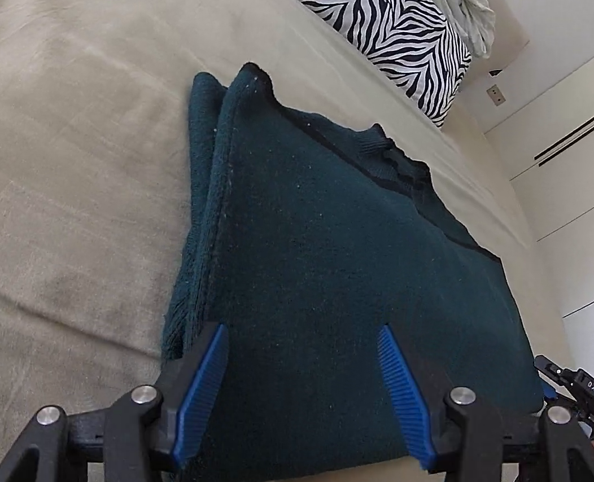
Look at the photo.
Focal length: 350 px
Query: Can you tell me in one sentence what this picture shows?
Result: A robot gripper with blue pads is poised over a folded dark teal sweater lying on a beige bed, with a zebra-striped pillow in the background.
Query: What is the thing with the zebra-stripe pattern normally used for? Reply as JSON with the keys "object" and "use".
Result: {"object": "pillow", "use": "resting the head on or decorating a bed"}
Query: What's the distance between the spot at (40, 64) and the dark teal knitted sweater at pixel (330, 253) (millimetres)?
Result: Just about 206 mm.
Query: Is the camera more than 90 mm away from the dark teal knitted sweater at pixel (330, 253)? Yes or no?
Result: Yes
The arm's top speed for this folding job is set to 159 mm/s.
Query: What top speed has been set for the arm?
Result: 159 mm/s
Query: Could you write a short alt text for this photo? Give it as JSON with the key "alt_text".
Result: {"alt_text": "A folded dark teal garment on a beige bed, with black and blue gripper fingers in the foreground."}
